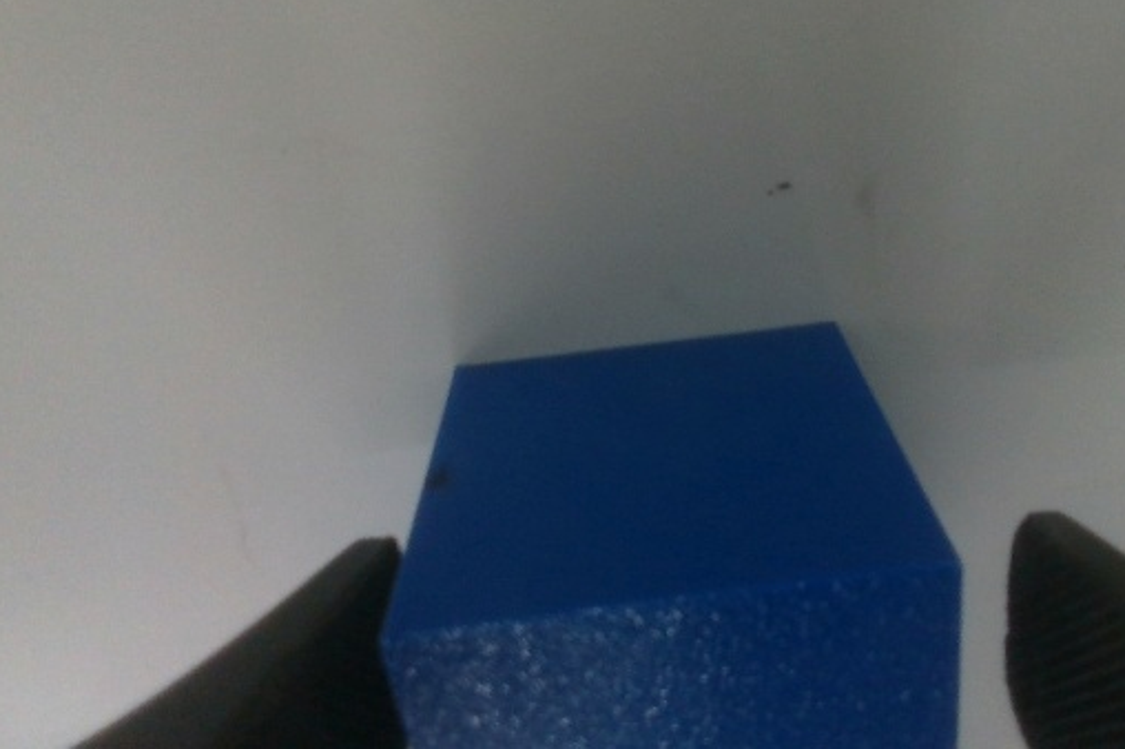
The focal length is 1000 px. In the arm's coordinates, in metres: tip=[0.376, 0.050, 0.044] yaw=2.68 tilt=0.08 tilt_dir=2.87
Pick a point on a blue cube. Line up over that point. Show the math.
Blue cube: pixel (674, 495)
Going straight down, the gripper lands at: (729, 595)
Gap right in the image ~ -0.006 m
Gap up in the image ~ 0.019 m
Image right, in the arm's axes = (cos(yaw), sin(yaw)) = (cos(2.68), sin(2.68)) = (-0.895, 0.445)
Image up, in the arm's axes = (-sin(yaw), cos(yaw)) = (-0.445, -0.895)
Move = gap right * image right + gap up * image up = -0.006 * (-0.895, 0.445) + 0.019 * (-0.445, -0.895) = (-0.003, -0.020) m
Goal = tip + move = (0.376, 0.050) + (-0.003, -0.020) = (0.373, 0.030) m
Length of the move = sqrt((-0.003)**2 + (-0.020)**2) = 0.02022 m
Lined up before the move (within 0.02 m)? 0.02022 >= 0.02, so no
